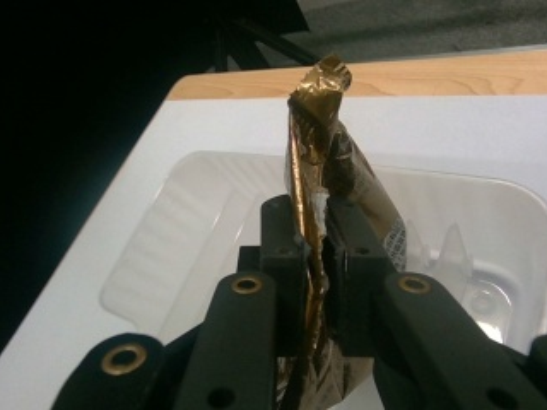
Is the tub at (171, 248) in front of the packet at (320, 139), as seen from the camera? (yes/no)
no
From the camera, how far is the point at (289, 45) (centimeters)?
133.1 centimeters
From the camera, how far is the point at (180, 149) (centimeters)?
45.6 centimeters
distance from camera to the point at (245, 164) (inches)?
9.9 inches
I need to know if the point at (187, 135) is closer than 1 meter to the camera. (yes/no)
yes
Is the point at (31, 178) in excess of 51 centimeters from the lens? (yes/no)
yes
